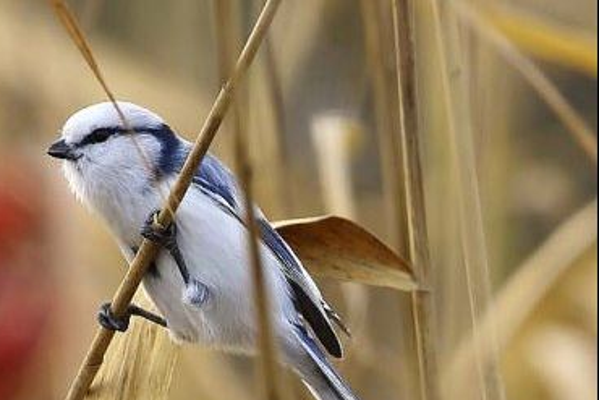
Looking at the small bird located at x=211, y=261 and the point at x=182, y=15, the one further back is the point at x=182, y=15.
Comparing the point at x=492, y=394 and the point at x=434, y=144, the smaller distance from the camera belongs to the point at x=492, y=394.
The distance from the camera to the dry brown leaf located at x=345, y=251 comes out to 0.488 m.
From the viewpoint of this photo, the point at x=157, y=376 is 0.501 m away.
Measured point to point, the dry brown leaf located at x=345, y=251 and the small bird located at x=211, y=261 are 0.069 m apart.
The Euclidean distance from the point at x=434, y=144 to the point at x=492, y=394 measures 0.198 m.
